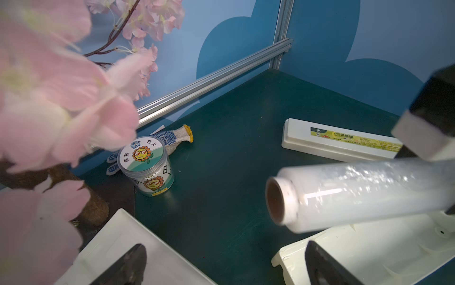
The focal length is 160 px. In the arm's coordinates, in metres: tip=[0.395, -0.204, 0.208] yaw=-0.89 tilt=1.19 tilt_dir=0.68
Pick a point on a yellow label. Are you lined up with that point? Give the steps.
Yellow label: pixel (330, 135)
Spot straight below the gripper: (226, 279)
Error right in the picture ≈ 0.255 m
Error up in the picture ≈ 0.257 m
Picture right, in the arm's axes = (cos(yaw), sin(yaw)) = (cos(-0.89), sin(-0.89)) = (0.629, -0.777)
Picture up, in the arm's axes = (-sin(yaw), cos(yaw)) = (0.777, 0.629)
Move = error right × picture right + error up × picture up = 0.255 × (0.629, -0.777) + 0.257 × (0.777, 0.629) = (0.360, -0.036) m
Goal = tip + move = (0.395, -0.204) + (0.360, -0.036) = (0.755, -0.240) m
Length of the move = √(0.360² + (-0.036)²) = 0.362 m
Lined up (within 0.02 m)? 0.362 ≥ 0.02, so no
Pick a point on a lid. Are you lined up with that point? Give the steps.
Lid: pixel (143, 156)
Spot straight below the gripper: (226, 279)
Error right in the picture ≈ -0.143 m
Error up in the picture ≈ 0.153 m
Picture right, in the arm's axes = (cos(yaw), sin(yaw)) = (cos(-0.89), sin(-0.89)) = (0.629, -0.777)
Picture up, in the arm's axes = (-sin(yaw), cos(yaw)) = (0.777, 0.629)
Move = error right × picture right + error up × picture up = -0.143 × (0.629, -0.777) + 0.153 × (0.777, 0.629) = (0.029, 0.207) m
Goal = tip + move = (0.395, -0.204) + (0.029, 0.207) = (0.424, 0.003) m
Length of the move = √(0.029² + 0.207²) = 0.209 m
Lined up (within 0.02 m)? 0.209 ≥ 0.02, so no
